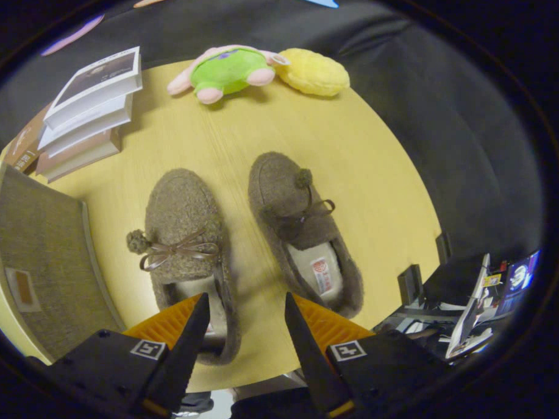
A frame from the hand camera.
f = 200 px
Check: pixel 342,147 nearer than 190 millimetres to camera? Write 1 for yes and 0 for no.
0
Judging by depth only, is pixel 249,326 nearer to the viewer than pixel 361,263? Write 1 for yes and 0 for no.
1
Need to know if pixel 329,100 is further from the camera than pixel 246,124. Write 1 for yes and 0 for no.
1
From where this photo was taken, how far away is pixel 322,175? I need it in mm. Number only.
309
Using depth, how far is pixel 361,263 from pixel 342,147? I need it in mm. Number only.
234
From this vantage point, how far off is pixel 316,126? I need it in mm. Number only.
346
